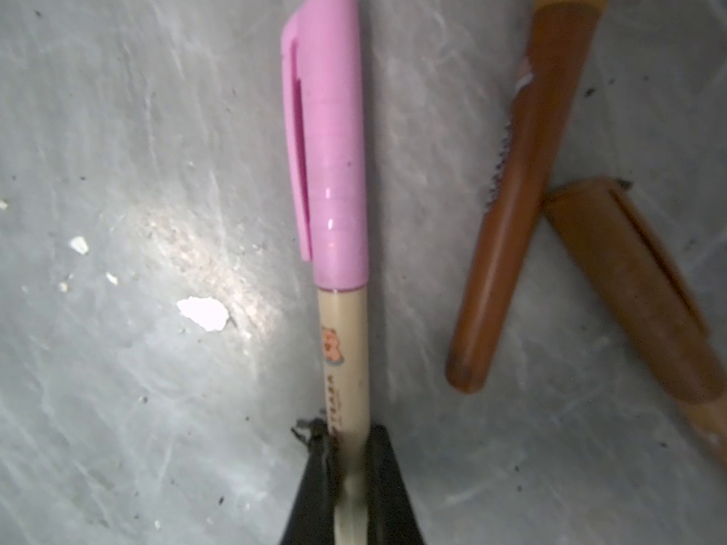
Counting pixel columns from the left edge, does the brown cap located at [617, 250] sit in a lower-numbered column than the pink cap located at [320, 37]?
Answer:
no
If you rotated this photo by 180 degrees, would the pink cap located at [320, 37] be the higher of the two, compared with the brown cap located at [617, 250]?
Answer:
no
If you packed items into a bag while scanning the picture left to right, would the brown cap located at [617, 250] go in after the pink cap located at [320, 37]?
Answer:
yes
